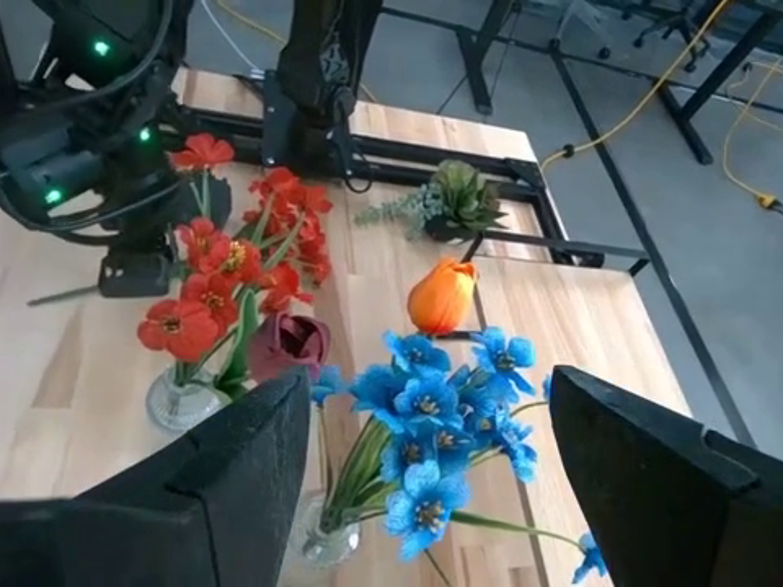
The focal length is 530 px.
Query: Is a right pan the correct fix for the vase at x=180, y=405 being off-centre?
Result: No
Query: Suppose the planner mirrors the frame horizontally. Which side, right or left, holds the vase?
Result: Right
